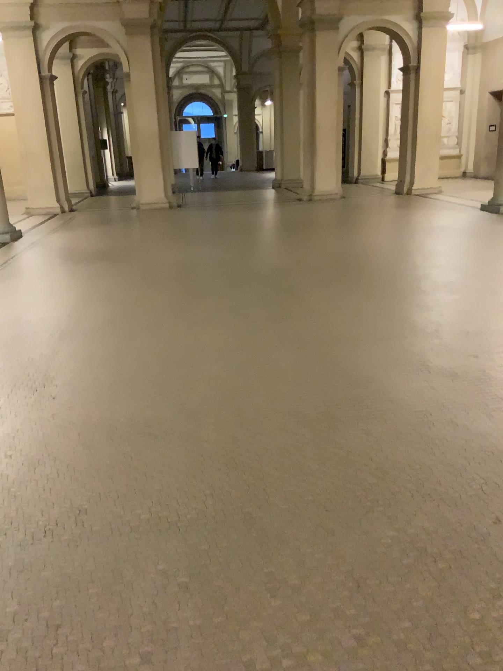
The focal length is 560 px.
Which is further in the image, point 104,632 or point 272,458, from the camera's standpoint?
point 272,458

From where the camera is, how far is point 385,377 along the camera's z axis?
3.63m

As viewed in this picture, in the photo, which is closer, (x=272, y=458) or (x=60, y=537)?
(x=60, y=537)

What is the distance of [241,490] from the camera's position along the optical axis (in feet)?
8.27

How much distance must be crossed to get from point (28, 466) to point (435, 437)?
6.78ft

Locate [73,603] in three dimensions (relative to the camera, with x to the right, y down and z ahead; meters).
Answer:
(-0.62, 0.95, 1.93)

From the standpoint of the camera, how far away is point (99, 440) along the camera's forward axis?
299 centimetres

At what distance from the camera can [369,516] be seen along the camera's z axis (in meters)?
2.31

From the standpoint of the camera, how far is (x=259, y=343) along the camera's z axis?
14.2 feet

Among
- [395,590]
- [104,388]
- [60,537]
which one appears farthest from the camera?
[104,388]

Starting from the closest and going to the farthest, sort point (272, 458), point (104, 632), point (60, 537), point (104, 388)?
point (104, 632) < point (60, 537) < point (272, 458) < point (104, 388)

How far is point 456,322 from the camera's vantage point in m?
4.57

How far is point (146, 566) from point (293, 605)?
1.88 feet

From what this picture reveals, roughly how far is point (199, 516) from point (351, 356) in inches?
78.0

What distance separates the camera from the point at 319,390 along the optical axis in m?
3.49

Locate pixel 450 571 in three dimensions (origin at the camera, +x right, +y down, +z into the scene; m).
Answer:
(0.72, 0.88, 2.01)

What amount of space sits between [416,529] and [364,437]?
0.73m

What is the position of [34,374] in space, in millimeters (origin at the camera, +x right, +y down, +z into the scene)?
(-1517, 327, 3900)

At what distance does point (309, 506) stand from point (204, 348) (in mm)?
2049

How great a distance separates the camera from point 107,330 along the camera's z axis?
4734mm

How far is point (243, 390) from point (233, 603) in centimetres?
172

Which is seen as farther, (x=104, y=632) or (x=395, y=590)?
(x=395, y=590)

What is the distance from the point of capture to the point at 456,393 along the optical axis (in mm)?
3363
